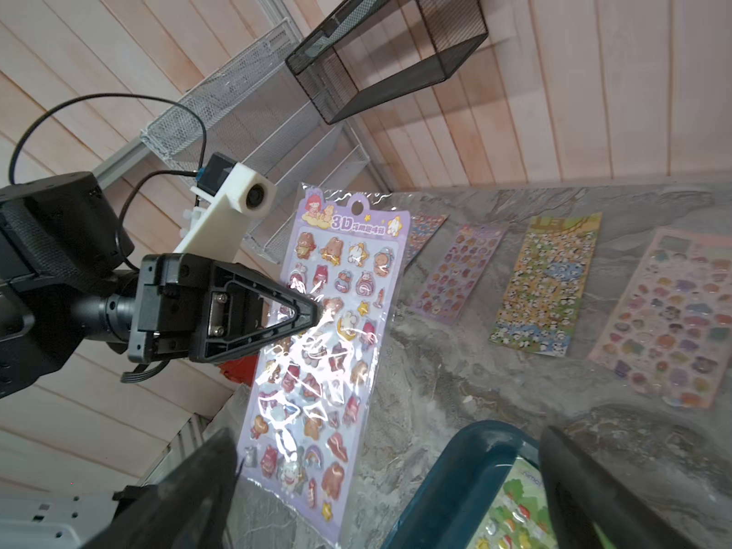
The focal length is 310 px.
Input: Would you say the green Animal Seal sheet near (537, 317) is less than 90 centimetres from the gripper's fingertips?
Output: yes
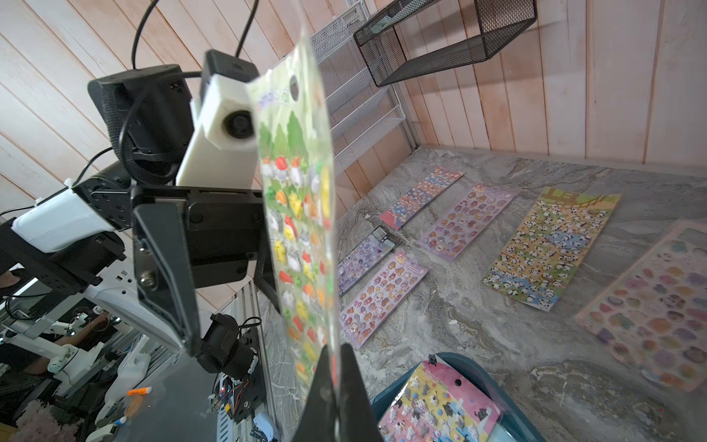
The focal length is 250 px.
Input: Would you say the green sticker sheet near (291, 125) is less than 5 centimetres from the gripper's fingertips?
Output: no
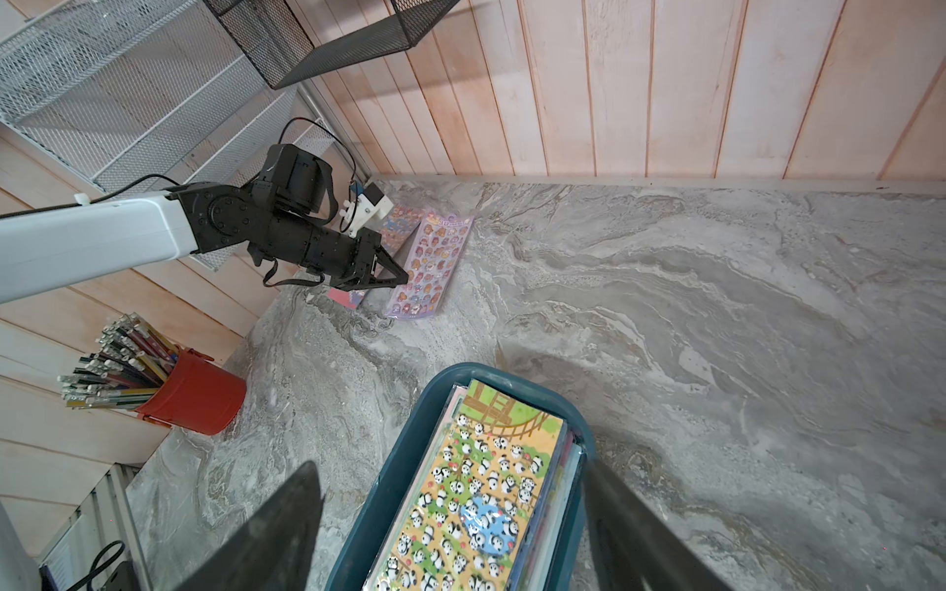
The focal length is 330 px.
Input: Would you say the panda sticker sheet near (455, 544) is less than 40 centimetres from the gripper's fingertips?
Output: yes
